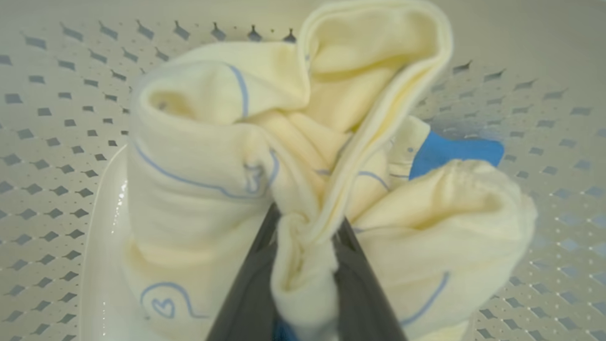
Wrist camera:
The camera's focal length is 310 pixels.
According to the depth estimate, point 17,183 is 16 centimeters from the camera.
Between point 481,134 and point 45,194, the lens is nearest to point 481,134.
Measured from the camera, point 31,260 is 17 centimeters away.
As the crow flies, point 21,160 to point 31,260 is 6 centimeters.
